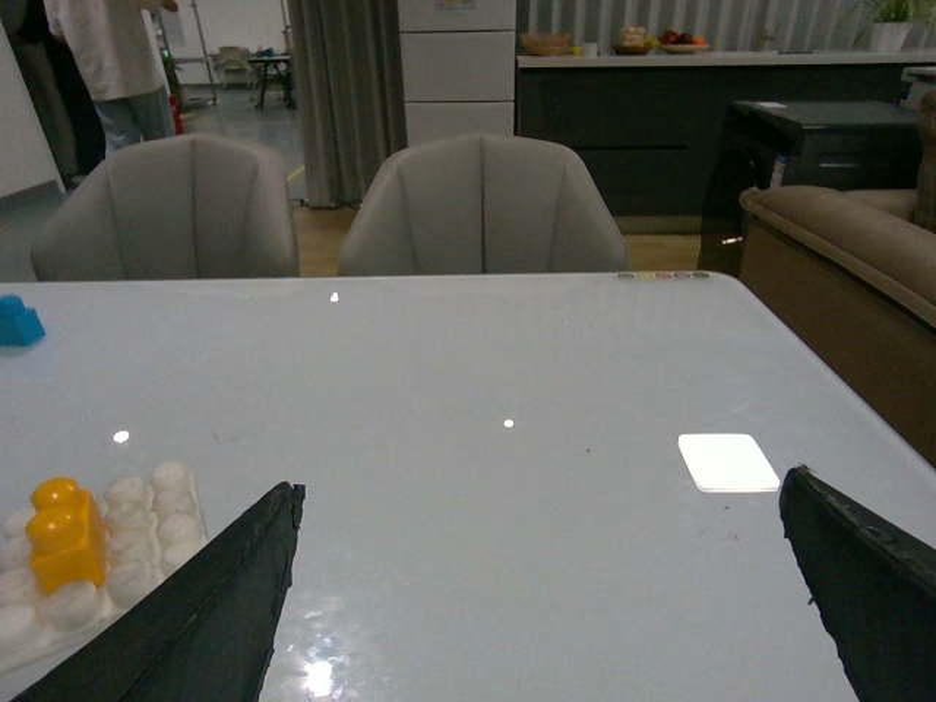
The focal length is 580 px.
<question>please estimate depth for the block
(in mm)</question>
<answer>359</answer>
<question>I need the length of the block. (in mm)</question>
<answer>69</answer>
